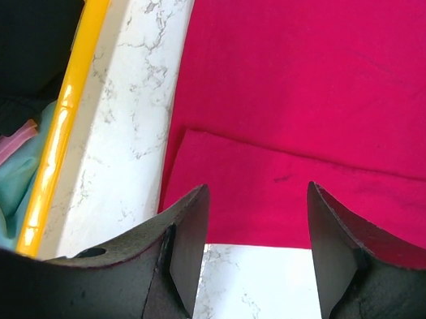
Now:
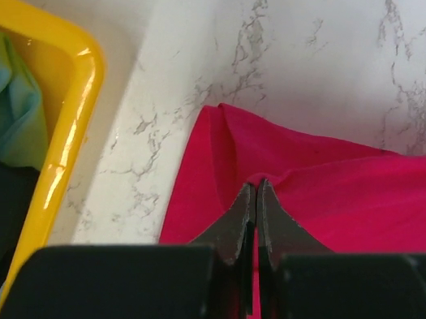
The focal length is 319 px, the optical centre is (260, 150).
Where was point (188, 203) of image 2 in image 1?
[192, 75]
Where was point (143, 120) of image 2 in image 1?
[151, 1]
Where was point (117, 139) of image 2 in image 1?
[131, 16]
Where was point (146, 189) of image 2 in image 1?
[156, 62]
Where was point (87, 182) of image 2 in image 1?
[108, 53]
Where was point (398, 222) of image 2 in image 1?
[363, 102]
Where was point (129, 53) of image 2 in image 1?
out of view
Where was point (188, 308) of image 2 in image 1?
on the gripper
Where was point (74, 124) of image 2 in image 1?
out of view
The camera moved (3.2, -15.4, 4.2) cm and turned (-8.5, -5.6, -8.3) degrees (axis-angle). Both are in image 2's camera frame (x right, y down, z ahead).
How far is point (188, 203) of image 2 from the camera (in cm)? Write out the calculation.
Match in image 1: (192, 75)
Lens distortion: small
Corrected for the turn = (192, 75) rotated by (8.5, 5.6, 8.3) degrees = (237, 17)
Shift in y = 17 − 203 = -186 px
Pixels from centre = 17 − 150 = -133 px
Depth = (focal length × move down − pixels from centre × move ahead) ÷ shift = (319 × (-15.4) − (-133) × 4.2) ÷ (-186) = (-4912.6 − (-558.6)) ÷ (-186) = -4354 ÷ (-186) = 23.4 cm
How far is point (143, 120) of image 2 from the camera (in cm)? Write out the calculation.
Match in image 1: (151, 1)
Lens distortion: small
Corrected for the turn = (151, 1) rotated by (8.5, 5.6, 8.3) degrees = (204, -70)
Shift in y = -70 − 120 = -190 px
Pixels from centre = -70 − 150 = -220 px
Depth = (focal length × move down − pixels from centre × move ahead) ÷ shift = (319 × (-15.4) − (-220) × 4.2) ÷ (-190) = (-4912.6 − (-924)) ÷ (-190) = -3988.6 ÷ (-190) = 21.0 cm
